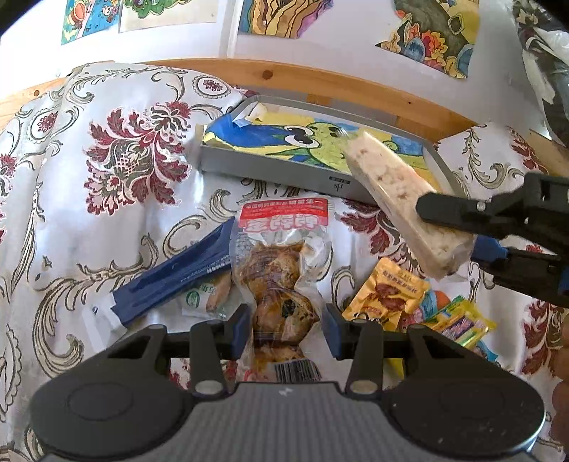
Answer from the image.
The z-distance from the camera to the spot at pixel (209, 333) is 88 mm.
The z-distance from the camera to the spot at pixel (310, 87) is 437 mm.
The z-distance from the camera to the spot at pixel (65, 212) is 190 mm.
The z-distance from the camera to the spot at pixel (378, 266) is 260 mm.
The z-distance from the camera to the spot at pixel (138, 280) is 191 mm.
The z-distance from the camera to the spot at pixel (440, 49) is 393 mm.
